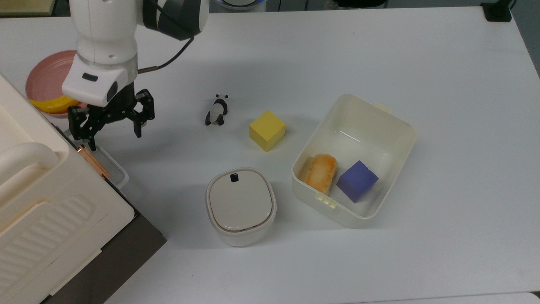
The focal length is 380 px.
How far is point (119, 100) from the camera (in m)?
0.62
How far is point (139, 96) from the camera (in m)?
0.69
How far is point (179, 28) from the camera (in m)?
0.58
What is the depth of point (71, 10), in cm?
49.8
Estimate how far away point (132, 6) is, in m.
0.51
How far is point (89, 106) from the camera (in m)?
0.64
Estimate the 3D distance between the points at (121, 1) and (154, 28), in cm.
11.2
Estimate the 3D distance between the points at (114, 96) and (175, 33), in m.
0.14
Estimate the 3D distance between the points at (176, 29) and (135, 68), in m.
0.09
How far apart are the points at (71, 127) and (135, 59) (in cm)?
18.9
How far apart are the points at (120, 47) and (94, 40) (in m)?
0.04
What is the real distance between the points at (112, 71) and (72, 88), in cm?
5.9
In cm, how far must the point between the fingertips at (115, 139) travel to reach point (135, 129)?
4.2
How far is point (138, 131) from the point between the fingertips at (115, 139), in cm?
4.6
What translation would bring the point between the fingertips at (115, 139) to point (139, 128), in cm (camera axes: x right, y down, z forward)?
4.6, -2.2, -0.1
